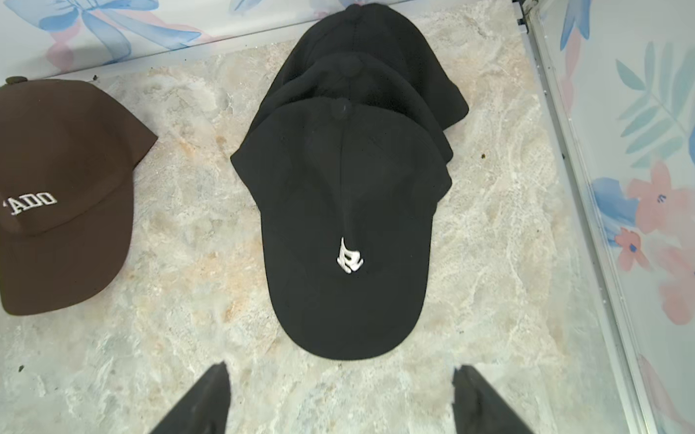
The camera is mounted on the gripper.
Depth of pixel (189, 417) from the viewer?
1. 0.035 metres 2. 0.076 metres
2
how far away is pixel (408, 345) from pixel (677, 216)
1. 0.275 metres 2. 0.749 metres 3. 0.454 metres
1
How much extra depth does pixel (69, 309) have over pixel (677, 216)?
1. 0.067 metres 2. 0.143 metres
1
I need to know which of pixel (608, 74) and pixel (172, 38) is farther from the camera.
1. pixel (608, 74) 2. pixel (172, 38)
2
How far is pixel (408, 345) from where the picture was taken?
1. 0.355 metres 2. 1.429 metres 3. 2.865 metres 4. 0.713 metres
1
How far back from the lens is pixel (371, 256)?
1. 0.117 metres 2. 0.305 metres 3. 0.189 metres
2
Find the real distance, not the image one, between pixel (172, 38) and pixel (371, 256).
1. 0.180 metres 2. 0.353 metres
2
